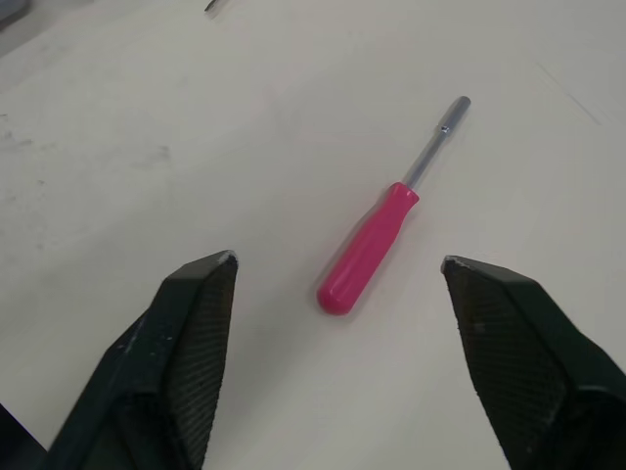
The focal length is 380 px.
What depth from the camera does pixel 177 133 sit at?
220mm

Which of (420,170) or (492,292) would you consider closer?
(492,292)

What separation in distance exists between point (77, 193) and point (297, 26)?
0.559 ft

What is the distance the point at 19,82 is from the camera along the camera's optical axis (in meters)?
0.208

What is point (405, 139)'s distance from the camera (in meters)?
0.250

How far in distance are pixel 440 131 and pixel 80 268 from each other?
23.2cm

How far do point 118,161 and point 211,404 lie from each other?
0.576ft

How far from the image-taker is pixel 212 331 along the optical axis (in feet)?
0.256

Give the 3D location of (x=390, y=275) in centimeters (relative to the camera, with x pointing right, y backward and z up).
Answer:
(4.6, -22.7, -2.3)

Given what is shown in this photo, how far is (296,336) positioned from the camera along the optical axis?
20.9cm

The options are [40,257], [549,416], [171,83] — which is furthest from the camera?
[171,83]

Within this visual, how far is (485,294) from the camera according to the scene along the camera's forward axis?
0.262ft

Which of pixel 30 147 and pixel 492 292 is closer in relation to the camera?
pixel 492 292

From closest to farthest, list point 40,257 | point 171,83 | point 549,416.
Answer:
point 549,416 → point 40,257 → point 171,83

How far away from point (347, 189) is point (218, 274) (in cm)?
15.9

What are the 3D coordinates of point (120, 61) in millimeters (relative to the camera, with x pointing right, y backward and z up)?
(-114, -222, 104)

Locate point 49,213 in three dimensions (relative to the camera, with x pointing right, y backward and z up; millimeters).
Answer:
(-139, -198, 12)

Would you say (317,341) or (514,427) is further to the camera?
(317,341)

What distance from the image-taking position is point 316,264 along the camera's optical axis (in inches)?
8.71

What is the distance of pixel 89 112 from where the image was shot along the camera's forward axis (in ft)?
0.698

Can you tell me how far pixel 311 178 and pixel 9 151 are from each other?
16.4 cm

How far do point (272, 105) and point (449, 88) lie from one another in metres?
0.127

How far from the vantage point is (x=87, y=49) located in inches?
8.64
